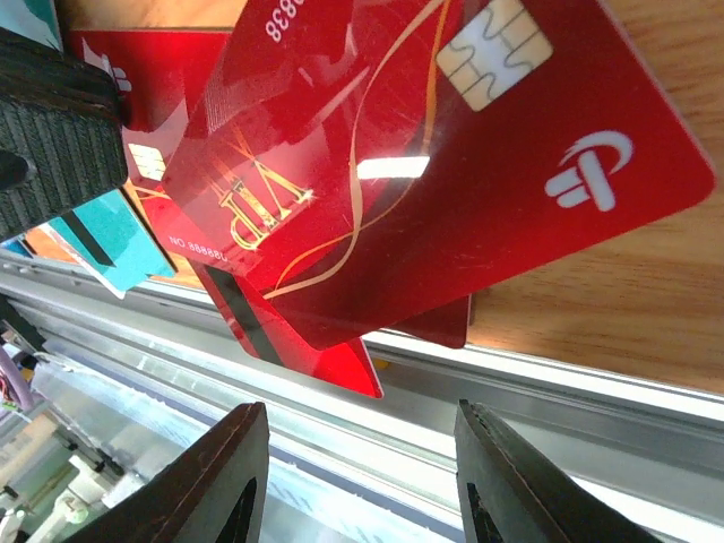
(1) Camera-wise, the spot at (347, 231) or the spot at (545, 381), which is closer?
Solution: The spot at (347, 231).
(2) From where the camera stands, is the spot at (62, 302) or the spot at (20, 222) closer?
Solution: The spot at (20, 222).
(3) Depth comparison between the spot at (248, 216) and the spot at (294, 78): which is farther?
Solution: The spot at (248, 216).
(4) Looking at this photo, what's the depth of the spot at (268, 273)?
Solution: 10.3 centimeters.
(5) If you measured straight from the spot at (294, 78) to the spot at (347, 231) with a ruler, what would you get?
Solution: 2.7 centimeters.
